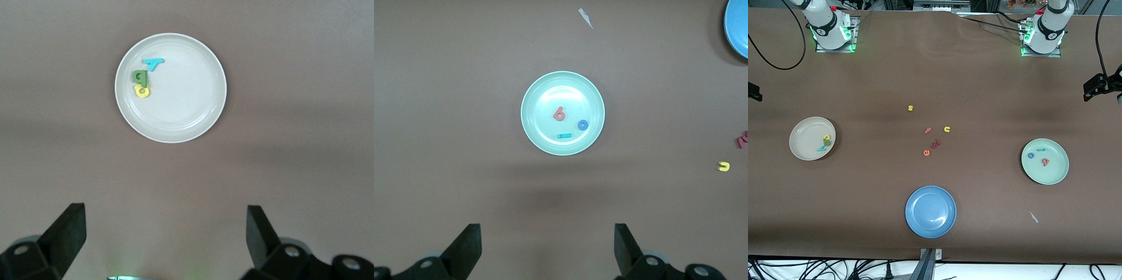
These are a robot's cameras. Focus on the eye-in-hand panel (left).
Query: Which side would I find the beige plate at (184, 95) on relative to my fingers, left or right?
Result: right
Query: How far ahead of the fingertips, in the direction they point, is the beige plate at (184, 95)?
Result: approximately 351 mm
